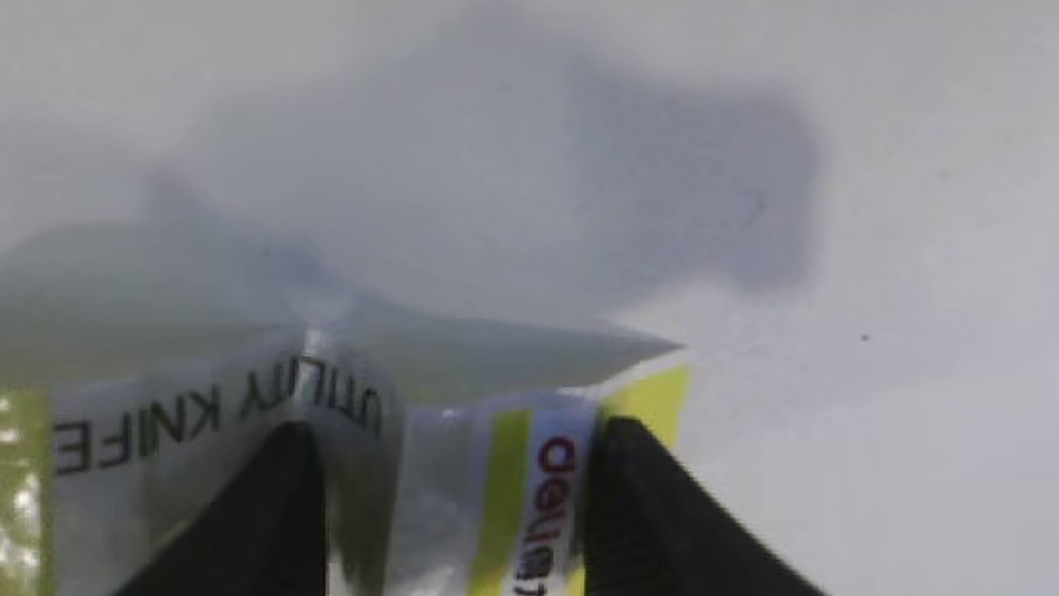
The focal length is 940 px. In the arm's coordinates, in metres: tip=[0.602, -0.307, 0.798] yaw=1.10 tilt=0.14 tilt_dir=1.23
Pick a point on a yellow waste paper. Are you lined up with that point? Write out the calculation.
Yellow waste paper: at (506, 518)
Spot straight below the gripper: (450, 448)
Error right in the picture: about 0.004 m
Error up in the picture: about -0.002 m
Picture right, in the arm's axes = (cos(yaw), sin(yaw)) = (cos(1.10), sin(1.10)) = (0.454, 0.891)
Picture up, in the arm's axes = (-sin(yaw), cos(yaw)) = (-0.891, 0.454)
Move = error right * picture right + error up * picture up = 0.004 * (0.454, 0.891) + (-0.002) * (-0.891, 0.454) = (0.004, 0.003) m
Target = tip + move = (0.602, -0.307) + (0.004, 0.003) = (0.606, -0.304) m
Distance to move = sqrt(0.004^2 + 0.003^2) = 0.005 m
Lined up (within 0.02 m)? 0.005 < 0.02, so yes
